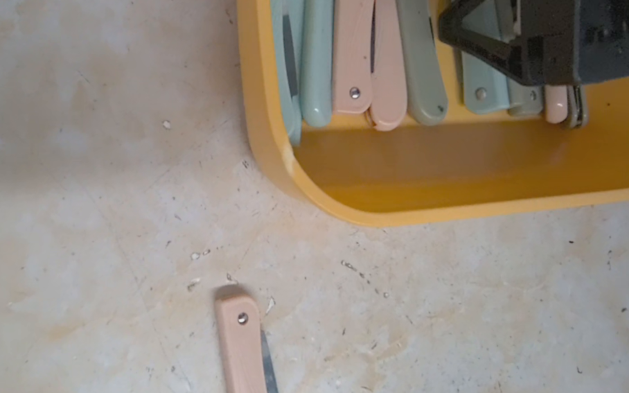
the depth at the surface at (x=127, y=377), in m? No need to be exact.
Close to 0.21m.
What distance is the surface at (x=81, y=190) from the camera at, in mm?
Somewhere near 204mm.
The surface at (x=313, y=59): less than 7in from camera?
No.
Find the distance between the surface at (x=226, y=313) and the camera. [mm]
I'd say 230mm.
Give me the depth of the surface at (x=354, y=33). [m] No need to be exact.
That's 0.25m.
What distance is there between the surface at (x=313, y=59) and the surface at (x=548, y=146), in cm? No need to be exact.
I get 16cm.
